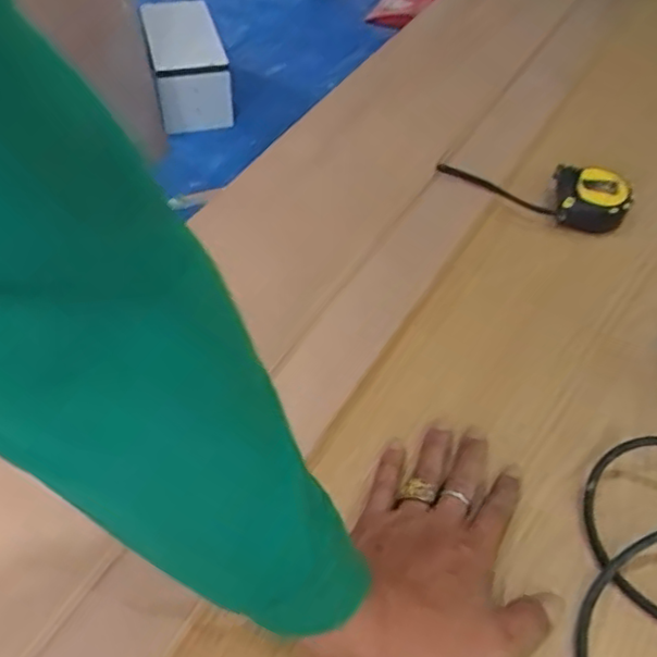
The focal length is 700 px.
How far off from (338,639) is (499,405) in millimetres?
246

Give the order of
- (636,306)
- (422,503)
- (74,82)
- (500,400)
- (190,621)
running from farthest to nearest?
1. (636,306)
2. (500,400)
3. (422,503)
4. (190,621)
5. (74,82)

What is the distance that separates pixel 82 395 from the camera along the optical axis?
0.24 meters

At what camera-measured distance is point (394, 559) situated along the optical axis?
1.348 ft

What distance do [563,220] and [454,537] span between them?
0.38m

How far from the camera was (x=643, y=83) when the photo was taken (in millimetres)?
829

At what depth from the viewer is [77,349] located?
0.768 ft

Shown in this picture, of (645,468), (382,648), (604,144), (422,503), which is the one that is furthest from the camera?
(604,144)

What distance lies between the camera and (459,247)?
687mm

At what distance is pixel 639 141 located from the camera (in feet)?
3.22

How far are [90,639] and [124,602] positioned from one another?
0.086 ft

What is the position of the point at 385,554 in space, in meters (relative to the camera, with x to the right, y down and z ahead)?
(0.034, 0.134, 0.415)

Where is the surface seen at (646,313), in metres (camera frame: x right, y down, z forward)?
(0.281, -0.013, 0.617)

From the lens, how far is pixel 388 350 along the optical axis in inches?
23.55

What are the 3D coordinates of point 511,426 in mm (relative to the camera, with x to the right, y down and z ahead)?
(141, 76, 536)

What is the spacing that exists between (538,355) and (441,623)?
282 millimetres

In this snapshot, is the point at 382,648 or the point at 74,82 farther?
the point at 382,648

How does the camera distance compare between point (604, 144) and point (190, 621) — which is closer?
point (190, 621)

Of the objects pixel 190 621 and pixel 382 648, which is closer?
pixel 382 648

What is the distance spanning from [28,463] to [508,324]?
0.46 metres

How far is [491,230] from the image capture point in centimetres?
67.0

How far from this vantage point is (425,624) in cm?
37.8

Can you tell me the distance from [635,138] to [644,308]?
1.507ft
